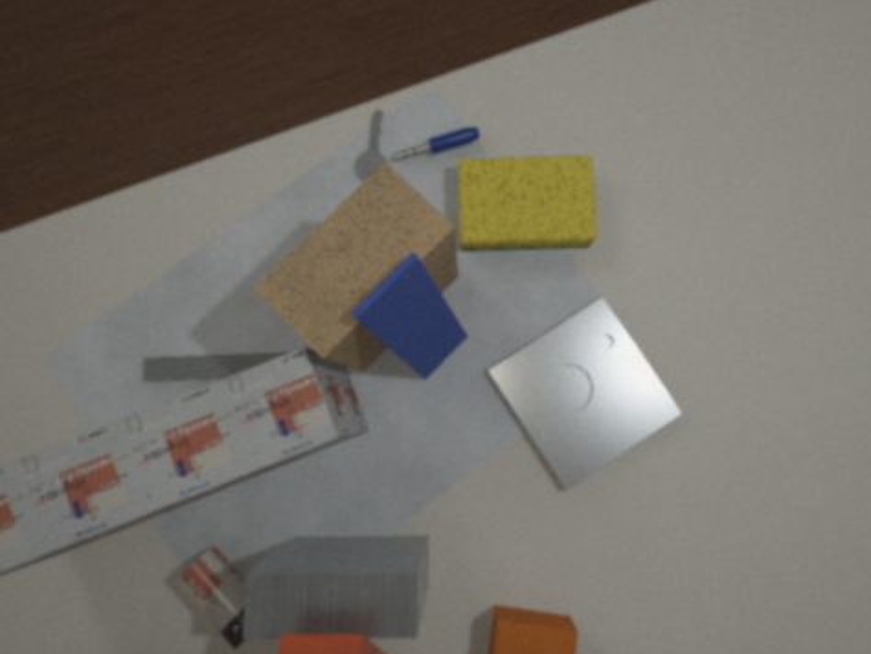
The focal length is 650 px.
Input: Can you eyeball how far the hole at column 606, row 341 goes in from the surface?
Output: Around 0.5 centimetres
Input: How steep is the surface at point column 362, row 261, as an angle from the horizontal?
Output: Around 0°
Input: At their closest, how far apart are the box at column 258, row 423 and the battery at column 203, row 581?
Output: Around 3.4 centimetres
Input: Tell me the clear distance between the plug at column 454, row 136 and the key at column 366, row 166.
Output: Around 0.5 centimetres
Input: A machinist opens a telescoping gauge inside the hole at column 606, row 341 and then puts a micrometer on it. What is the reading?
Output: Around 1.2 centimetres
